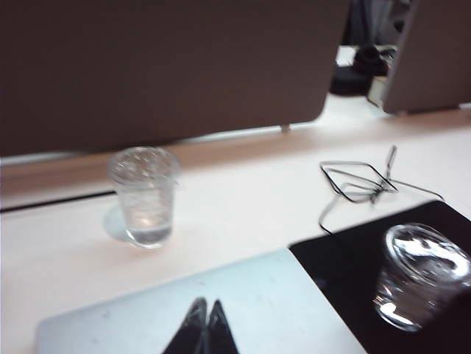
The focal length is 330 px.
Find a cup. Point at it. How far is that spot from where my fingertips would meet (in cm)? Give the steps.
Where the fingertips would meet: pixel (209, 312), depth ≈ 9.5 cm
Cup: pixel (143, 172), depth ≈ 43.8 cm
Forward = object depth - fingertip depth = 43.8 - 9.5 = 34.3 cm
Right of the fingertips ≈ -12.0 cm
Down from the fingertips ≈ -4.4 cm
Distance = √(forward² + right² + down²) = √(34.3² + (-12.0)² + (-4.4)²) = 36.6 cm
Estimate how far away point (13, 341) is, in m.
0.37
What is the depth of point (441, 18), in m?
0.82
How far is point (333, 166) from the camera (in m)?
0.73
